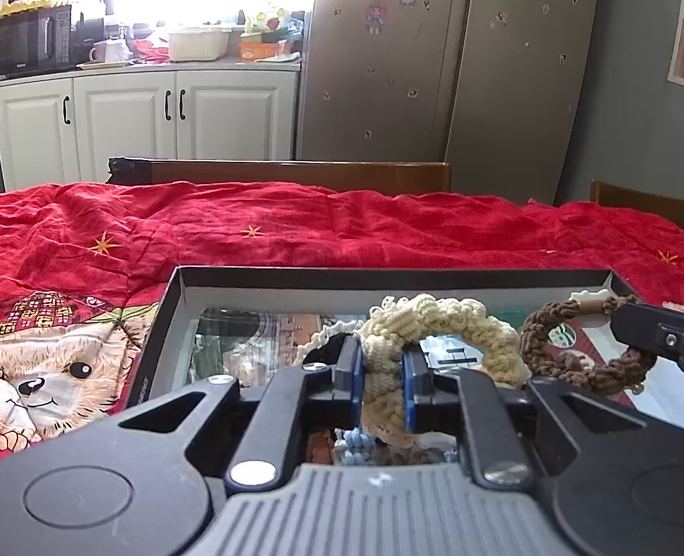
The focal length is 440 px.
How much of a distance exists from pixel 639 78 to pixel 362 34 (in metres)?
0.87

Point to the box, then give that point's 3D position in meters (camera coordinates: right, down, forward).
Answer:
(387, 276), at (0.029, -0.001, 0.275)

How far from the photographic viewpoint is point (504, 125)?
4.097ft

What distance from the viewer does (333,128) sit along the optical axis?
1218 millimetres

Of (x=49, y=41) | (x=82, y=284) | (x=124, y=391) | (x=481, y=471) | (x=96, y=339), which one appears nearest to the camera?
(x=481, y=471)

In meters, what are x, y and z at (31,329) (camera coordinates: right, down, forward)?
(-0.213, 0.040, 0.239)

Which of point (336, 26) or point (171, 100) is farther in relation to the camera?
point (171, 100)

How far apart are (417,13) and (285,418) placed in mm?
1250

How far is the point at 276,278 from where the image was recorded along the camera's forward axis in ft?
0.88

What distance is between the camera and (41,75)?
49.90 inches

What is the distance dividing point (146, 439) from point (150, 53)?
177.1cm

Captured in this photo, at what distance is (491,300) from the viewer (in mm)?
289

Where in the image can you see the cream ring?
(445, 322)

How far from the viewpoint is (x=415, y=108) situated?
3.945 feet

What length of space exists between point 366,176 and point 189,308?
0.35 meters

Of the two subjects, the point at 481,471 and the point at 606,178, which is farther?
the point at 606,178

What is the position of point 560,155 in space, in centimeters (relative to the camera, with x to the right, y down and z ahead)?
(75.5, -42.1, 132.5)

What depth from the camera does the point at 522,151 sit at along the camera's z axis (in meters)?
1.30

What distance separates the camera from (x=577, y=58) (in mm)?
1142
